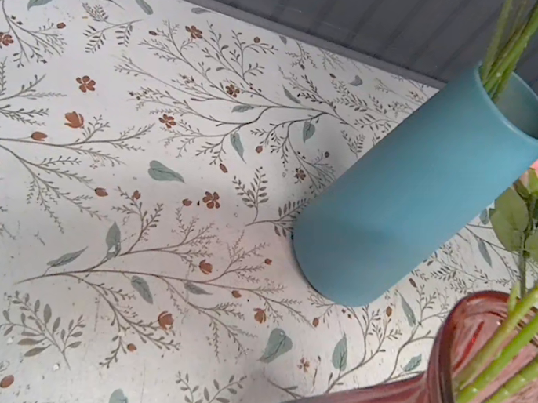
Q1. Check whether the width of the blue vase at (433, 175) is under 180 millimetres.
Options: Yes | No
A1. Yes

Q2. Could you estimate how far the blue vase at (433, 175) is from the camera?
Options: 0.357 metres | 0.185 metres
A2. 0.357 metres

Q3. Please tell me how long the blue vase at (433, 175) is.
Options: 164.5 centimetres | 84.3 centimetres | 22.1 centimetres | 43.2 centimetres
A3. 22.1 centimetres

